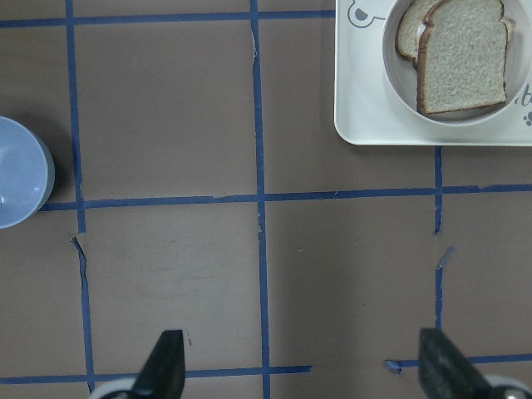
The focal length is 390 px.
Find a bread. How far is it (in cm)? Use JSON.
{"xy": [462, 57], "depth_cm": 47.7}
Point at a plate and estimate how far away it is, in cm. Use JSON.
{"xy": [397, 84], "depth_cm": 51.2}
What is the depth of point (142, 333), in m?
0.527
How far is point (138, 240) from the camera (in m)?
0.521
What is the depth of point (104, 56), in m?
0.506
